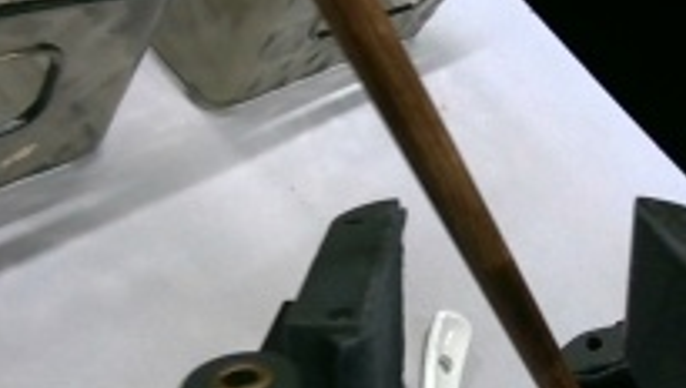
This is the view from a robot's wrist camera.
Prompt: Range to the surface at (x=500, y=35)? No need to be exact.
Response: 43 centimeters

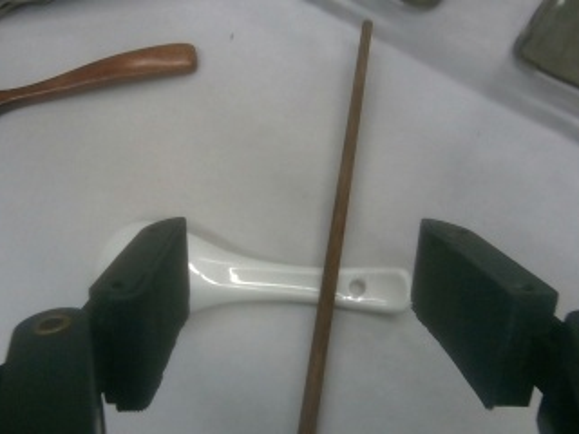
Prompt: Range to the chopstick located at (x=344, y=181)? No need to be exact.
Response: 17 centimeters

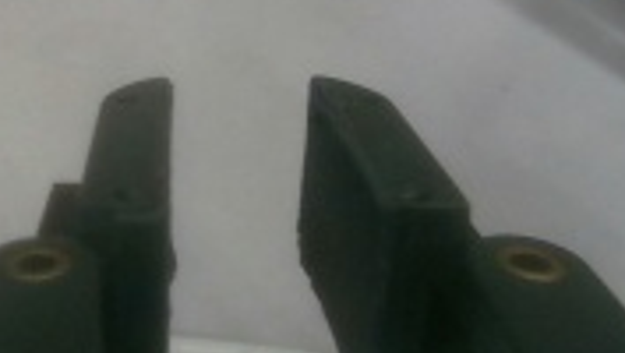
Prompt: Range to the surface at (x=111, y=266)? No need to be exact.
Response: 7 centimeters

